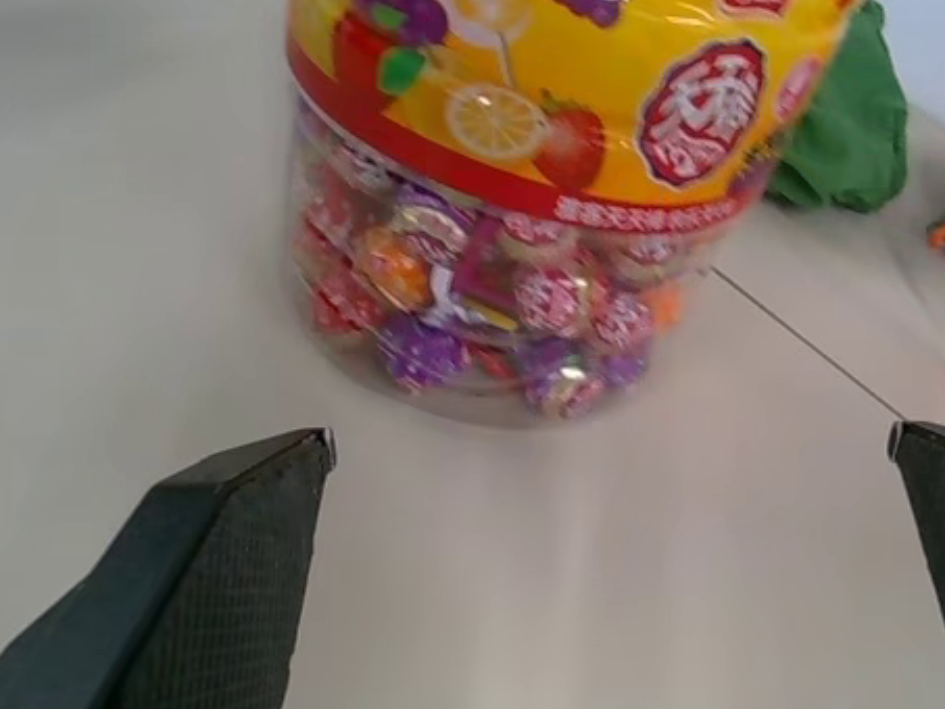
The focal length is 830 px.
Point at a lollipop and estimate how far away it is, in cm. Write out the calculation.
Position in the image: (418, 355)
Edges: (380, 338), (453, 374)
Size in pixels = √((453 - 380)² + (374 - 338)²) = 81 px
True size ≈ 2.3 cm
Depth = focal length × true size / size in pixels = 830 × 2.3 / 81 = 23.6 cm
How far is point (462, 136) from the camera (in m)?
0.18
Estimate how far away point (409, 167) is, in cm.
19.1
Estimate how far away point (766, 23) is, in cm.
17.0
